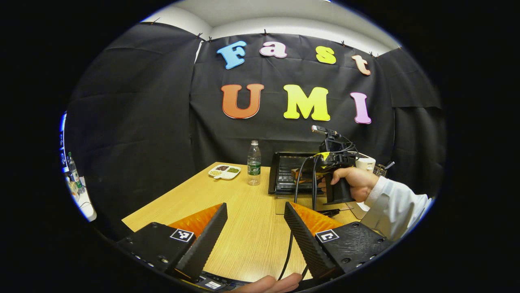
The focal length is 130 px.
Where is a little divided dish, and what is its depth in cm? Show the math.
Position in the image: (224, 171)
Edge pixels: (209, 170), (238, 172)
Apparent size = √((238 - 209)² + (172 - 170)²) = 29 px
Real size ≈ 14.9 cm
Distance = focal length · real size / apparent size = 130 · 14.9 / 29 = 66.8 cm
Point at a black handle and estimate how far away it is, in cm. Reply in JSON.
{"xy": [338, 190], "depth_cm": 24.6}
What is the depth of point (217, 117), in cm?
85.1
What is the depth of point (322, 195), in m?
0.434
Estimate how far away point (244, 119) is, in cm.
85.0
